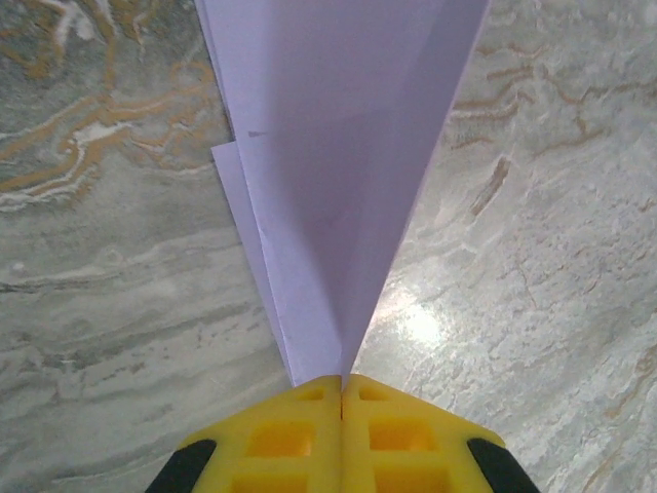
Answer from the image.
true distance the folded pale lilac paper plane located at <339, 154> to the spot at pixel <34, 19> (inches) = 3
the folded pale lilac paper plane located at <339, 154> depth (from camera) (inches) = 4
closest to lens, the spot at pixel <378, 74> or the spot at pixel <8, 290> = spot at pixel <8, 290>
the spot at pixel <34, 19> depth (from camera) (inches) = 3
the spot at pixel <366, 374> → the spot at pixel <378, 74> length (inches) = 3
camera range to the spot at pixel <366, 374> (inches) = 5
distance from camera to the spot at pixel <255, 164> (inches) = 4
